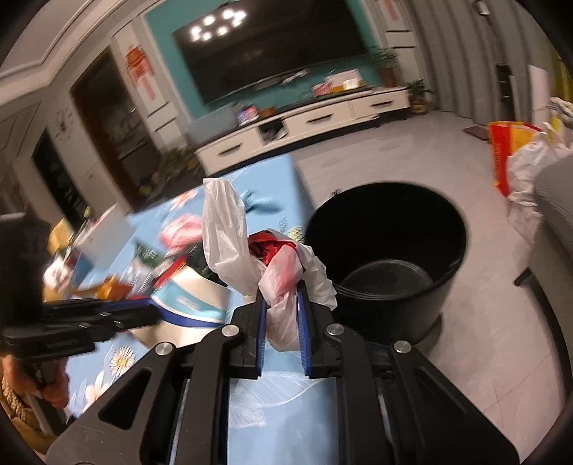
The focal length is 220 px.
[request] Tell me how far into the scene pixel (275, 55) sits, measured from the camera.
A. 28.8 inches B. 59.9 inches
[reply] B
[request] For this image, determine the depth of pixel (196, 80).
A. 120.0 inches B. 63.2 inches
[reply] B
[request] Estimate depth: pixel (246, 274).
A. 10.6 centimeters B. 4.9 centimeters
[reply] A
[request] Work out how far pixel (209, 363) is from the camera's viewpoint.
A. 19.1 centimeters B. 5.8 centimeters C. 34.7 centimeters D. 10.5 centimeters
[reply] B
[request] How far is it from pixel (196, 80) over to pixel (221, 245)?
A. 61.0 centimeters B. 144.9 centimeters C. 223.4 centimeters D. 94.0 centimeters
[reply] C
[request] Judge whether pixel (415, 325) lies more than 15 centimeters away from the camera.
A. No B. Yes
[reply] B
